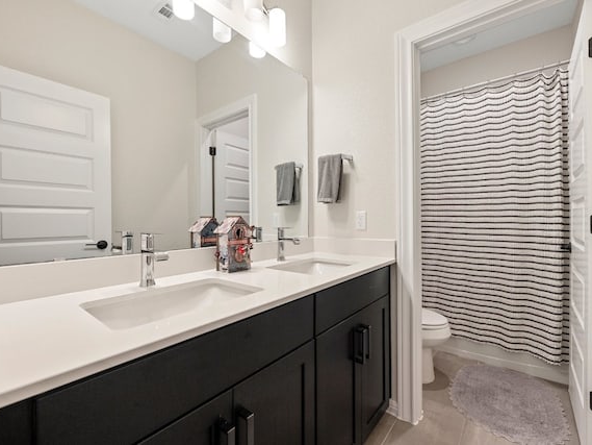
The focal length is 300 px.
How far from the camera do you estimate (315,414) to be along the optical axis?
41.2 inches

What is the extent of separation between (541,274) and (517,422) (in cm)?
96

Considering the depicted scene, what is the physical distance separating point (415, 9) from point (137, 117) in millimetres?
1495

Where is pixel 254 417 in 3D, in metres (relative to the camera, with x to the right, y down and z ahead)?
(-0.11, 0.52, 0.81)

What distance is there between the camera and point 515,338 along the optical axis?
2.11 m

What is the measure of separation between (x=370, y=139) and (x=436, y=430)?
1.58 m

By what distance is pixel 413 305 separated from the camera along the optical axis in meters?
1.61

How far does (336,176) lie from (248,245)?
741 mm

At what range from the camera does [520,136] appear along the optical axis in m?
2.09

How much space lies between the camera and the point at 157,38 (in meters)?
1.22

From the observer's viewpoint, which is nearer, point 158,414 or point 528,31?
point 158,414

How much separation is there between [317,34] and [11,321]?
6.98ft

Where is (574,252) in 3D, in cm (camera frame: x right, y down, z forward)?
(145, 16, 155)

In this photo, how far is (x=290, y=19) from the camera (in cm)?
189

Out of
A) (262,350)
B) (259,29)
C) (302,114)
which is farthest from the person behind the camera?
(302,114)

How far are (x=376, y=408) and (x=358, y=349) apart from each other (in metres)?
0.43

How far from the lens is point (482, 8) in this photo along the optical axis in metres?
1.40

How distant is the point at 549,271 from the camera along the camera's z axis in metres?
1.97

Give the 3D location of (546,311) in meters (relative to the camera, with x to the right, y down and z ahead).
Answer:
(1.66, 0.58, 1.97)

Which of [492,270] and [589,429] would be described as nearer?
[589,429]

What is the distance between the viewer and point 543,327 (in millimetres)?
1984

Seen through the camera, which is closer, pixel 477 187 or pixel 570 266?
pixel 570 266

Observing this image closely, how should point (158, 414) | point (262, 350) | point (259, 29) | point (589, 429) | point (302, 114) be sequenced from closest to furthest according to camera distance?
point (158, 414) < point (262, 350) < point (589, 429) < point (259, 29) < point (302, 114)
